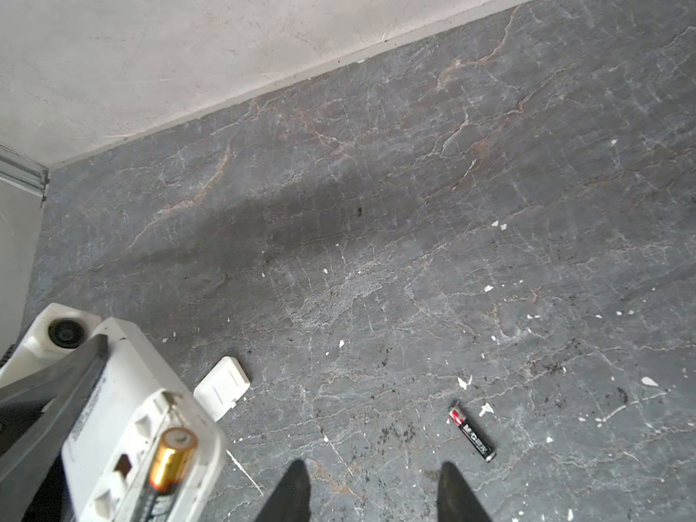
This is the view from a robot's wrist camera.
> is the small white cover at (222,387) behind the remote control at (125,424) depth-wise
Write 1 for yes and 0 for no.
1
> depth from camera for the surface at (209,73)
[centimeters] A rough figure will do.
46 centimeters
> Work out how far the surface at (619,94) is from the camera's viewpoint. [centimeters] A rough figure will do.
28 centimeters
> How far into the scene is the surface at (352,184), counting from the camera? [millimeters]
360 millimeters
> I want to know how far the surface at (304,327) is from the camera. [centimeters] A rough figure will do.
34 centimeters
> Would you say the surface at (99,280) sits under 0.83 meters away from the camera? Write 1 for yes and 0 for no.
1
